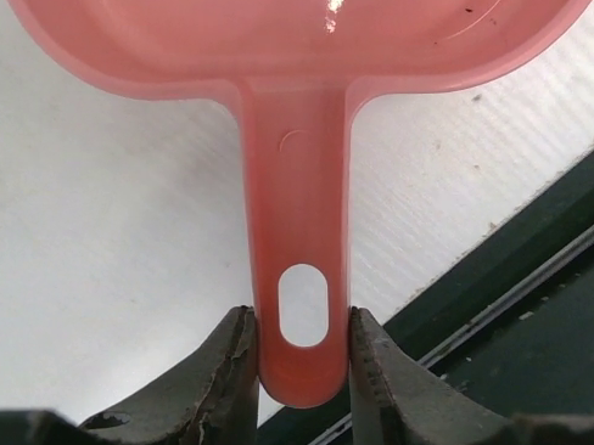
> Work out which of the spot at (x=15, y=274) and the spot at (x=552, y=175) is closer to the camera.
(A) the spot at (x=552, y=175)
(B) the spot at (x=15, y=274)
(A) the spot at (x=552, y=175)
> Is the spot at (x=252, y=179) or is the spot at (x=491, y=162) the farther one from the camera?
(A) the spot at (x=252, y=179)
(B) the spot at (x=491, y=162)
(B) the spot at (x=491, y=162)
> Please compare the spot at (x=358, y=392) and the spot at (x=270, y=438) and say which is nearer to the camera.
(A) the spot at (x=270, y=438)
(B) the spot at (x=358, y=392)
(B) the spot at (x=358, y=392)
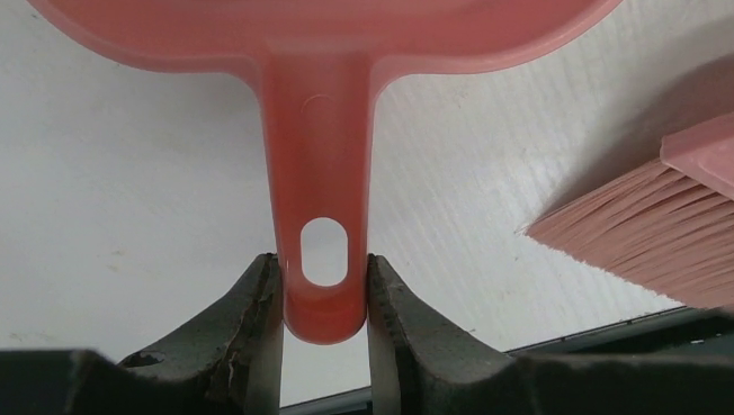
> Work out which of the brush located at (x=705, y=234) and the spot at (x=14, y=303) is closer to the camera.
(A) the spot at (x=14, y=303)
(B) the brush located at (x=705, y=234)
(B) the brush located at (x=705, y=234)
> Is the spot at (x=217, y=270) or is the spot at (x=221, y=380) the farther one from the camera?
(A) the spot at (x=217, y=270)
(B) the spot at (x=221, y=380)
(A) the spot at (x=217, y=270)
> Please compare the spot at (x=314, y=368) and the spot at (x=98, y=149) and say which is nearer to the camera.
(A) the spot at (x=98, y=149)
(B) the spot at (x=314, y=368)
(A) the spot at (x=98, y=149)
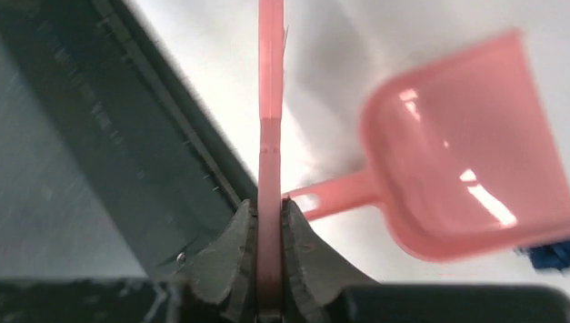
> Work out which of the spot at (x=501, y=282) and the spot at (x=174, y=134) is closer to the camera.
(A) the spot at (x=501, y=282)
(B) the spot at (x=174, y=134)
(A) the spot at (x=501, y=282)
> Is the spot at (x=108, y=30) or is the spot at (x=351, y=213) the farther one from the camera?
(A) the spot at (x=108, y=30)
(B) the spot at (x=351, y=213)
(A) the spot at (x=108, y=30)
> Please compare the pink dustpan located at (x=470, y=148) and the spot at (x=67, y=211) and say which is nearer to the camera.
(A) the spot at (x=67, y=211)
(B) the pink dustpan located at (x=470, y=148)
(B) the pink dustpan located at (x=470, y=148)
